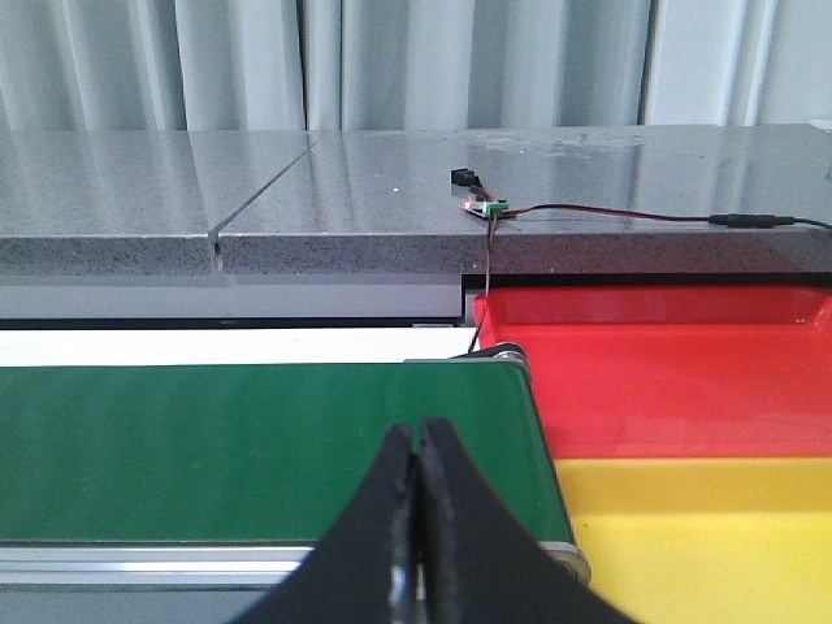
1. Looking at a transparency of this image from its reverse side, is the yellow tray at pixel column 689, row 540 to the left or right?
Left.
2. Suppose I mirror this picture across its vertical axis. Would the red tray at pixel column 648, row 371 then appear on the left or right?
Left.
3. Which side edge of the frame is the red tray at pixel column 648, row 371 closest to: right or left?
Right.
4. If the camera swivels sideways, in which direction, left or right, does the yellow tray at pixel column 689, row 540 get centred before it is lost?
Right.
